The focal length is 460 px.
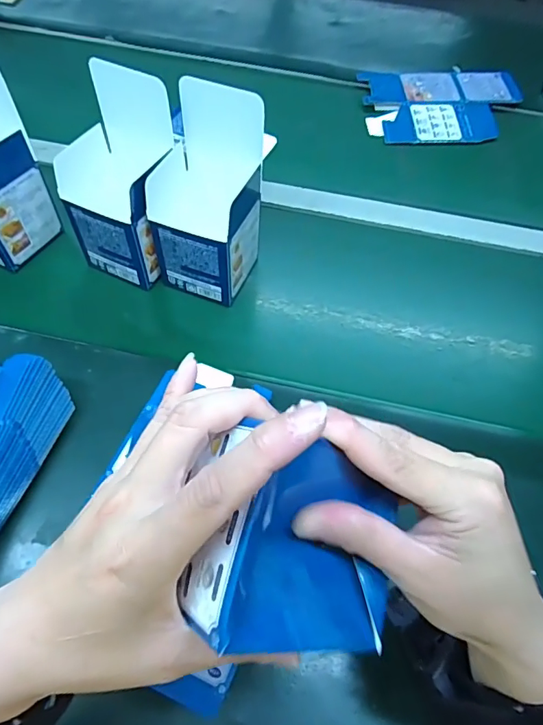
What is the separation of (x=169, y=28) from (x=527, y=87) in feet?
1.878

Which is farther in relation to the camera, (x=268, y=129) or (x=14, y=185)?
(x=268, y=129)

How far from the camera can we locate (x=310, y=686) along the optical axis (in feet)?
1.097

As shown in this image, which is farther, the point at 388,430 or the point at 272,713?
the point at 272,713

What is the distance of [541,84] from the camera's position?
69.5 cm

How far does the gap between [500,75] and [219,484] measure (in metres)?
0.802

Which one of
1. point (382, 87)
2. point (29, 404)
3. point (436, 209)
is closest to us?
point (29, 404)

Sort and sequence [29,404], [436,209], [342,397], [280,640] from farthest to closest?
[436,209]
[342,397]
[29,404]
[280,640]

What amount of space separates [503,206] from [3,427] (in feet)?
1.986

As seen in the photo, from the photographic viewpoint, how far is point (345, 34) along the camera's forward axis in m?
0.775

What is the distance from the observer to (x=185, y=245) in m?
0.443

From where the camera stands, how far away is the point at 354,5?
820mm

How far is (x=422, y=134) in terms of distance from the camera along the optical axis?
2.102 ft

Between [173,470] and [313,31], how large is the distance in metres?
0.852

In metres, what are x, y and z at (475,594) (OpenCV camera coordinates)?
(0.083, 0.095, 0.189)

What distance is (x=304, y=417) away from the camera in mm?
151

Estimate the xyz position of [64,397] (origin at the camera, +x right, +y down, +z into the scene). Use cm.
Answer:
(-18.2, 3.1, 40.5)

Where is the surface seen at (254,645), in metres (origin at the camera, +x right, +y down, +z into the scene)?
(-0.006, 0.101, 0.166)

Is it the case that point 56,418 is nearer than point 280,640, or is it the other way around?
point 280,640

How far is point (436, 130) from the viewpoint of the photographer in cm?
64.1

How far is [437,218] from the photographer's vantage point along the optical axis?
571 mm

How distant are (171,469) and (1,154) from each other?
406 mm

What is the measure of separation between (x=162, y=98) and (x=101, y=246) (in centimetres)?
15.4
